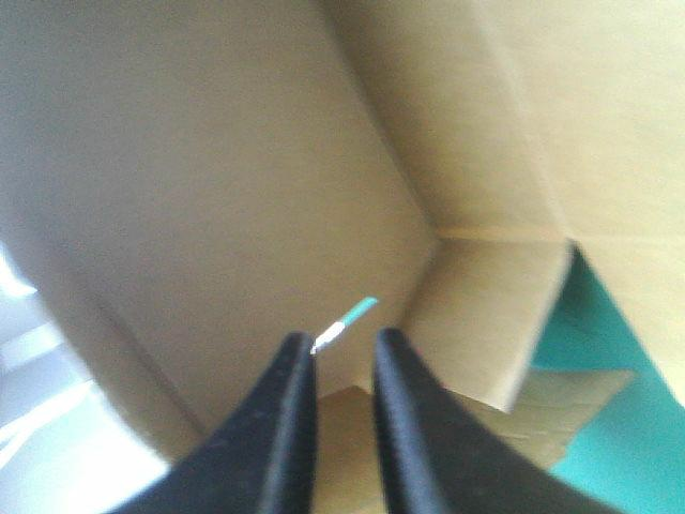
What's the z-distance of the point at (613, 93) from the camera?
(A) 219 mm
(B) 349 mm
(A) 219 mm
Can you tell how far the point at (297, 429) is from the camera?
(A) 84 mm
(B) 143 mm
(A) 84 mm
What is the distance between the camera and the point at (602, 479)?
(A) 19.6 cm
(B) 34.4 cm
(B) 34.4 cm
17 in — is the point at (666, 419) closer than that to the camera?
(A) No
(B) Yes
(B) Yes
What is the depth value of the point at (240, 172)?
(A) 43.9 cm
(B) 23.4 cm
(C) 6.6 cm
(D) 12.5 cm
(B) 23.4 cm
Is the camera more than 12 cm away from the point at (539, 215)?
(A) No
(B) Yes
(B) Yes
